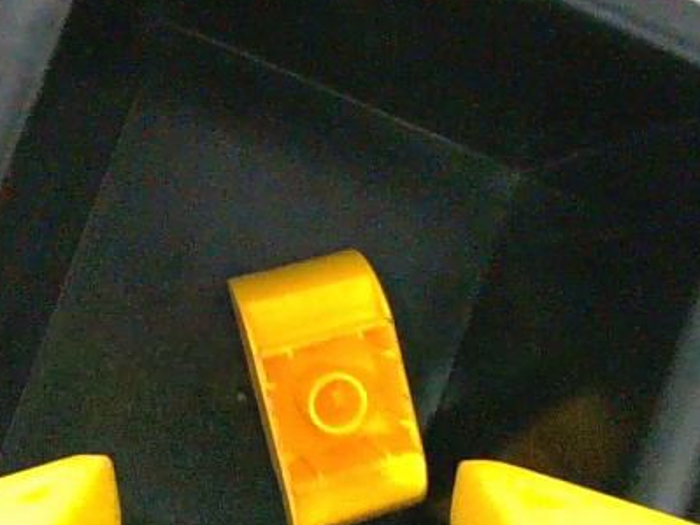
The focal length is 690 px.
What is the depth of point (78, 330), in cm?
16.4
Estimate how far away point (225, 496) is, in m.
0.170
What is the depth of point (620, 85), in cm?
11.9
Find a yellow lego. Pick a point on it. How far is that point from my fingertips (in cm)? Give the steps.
Where the fingertips would meet: at (287, 495), depth ≈ 9.5 cm
Yellow lego: at (314, 318), depth ≈ 15.1 cm
Forward = object depth - fingertip depth = 15.1 - 9.5 = 5.6 cm
Right of the fingertips ≈ 0.7 cm
Down from the fingertips ≈ -2.2 cm
Straight-line distance = √(forward² + right² + down²) = √(5.6² + 0.7² + (-2.2)²) = 6.1 cm
